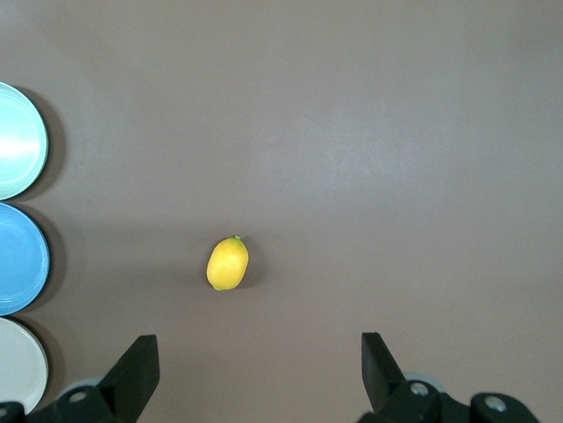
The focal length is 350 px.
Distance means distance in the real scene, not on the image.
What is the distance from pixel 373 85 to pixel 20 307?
2.323 feet

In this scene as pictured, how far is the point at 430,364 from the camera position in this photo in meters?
0.603

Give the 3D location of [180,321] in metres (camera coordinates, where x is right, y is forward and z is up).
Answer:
(-0.180, 0.612, -0.195)

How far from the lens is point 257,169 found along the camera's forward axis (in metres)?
0.588

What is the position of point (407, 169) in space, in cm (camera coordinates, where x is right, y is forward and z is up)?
(21.1, 58.0, 7.1)

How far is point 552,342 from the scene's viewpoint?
59.3cm

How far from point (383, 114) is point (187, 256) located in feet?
1.352

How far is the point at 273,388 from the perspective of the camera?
0.616 m

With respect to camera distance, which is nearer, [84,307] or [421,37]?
[421,37]

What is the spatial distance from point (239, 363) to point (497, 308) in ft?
1.518

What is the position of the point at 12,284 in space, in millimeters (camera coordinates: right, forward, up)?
(-467, 599, -128)

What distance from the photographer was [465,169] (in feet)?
1.891

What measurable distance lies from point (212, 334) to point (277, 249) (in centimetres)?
19.1

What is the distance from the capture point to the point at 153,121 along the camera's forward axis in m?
0.588

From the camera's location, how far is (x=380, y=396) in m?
0.121

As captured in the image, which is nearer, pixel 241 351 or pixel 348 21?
pixel 348 21

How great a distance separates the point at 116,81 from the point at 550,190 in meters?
0.755

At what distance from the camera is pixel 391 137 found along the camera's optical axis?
57.7 cm

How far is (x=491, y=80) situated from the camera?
564 millimetres

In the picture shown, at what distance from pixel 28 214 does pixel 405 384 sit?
696mm
